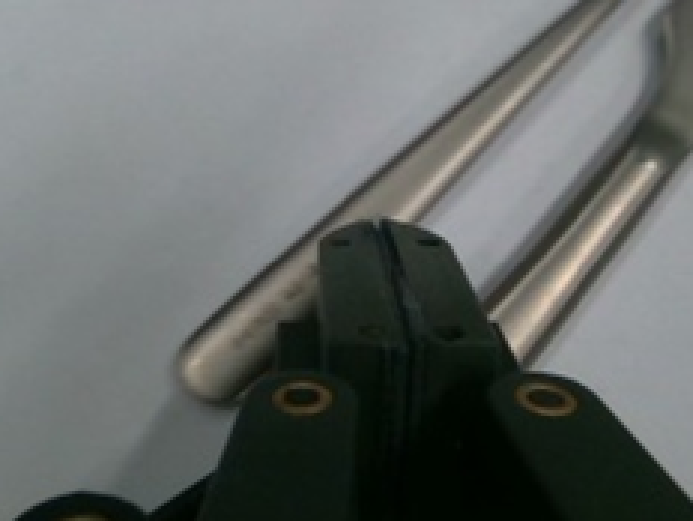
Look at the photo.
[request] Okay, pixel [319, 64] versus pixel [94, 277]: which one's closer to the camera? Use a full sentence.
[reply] In the depth comparison of pixel [319, 64] and pixel [94, 277], the closer one is pixel [94, 277].
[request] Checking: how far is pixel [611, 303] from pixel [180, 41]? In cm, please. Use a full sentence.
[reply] Pixel [180, 41] lies at a distance from pixel [611, 303] of about 9.0 centimeters.
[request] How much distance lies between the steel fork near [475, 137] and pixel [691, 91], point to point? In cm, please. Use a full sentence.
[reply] The distance separating the steel fork near [475, 137] and pixel [691, 91] is roughly 4.4 centimeters.
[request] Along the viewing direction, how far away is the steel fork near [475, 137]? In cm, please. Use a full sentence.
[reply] The picture puts the steel fork near [475, 137] at a depth of 13.0 centimeters.
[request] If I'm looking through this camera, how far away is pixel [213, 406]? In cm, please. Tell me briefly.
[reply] The camera's distance to pixel [213, 406] comes out to 10.8 centimeters.
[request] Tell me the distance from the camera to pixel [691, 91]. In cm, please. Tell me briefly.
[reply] In camera coordinates, pixel [691, 91] has a depth of 13.8 centimeters.
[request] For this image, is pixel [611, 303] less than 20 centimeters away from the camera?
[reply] yes
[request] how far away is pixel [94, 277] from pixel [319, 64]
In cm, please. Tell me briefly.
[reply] The distance separating pixel [319, 64] and pixel [94, 277] is roughly 5.7 centimeters.
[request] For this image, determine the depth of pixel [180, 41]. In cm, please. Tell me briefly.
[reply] Looking through the camera, pixel [180, 41] is about 13.4 centimeters away.
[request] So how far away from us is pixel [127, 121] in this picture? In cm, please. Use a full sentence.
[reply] From the viewpoint of this photo, pixel [127, 121] is 12.6 centimeters away.
